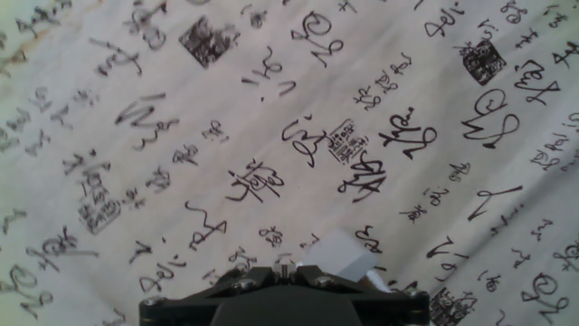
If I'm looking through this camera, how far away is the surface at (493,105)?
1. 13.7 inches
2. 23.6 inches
1.
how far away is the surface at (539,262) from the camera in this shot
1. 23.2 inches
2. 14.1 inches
2.
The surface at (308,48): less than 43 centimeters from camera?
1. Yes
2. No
1.
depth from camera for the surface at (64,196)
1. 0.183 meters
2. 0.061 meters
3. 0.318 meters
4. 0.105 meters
3.
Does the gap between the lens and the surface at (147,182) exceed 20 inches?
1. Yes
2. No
2.
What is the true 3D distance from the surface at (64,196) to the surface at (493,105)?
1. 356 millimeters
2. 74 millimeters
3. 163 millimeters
1.
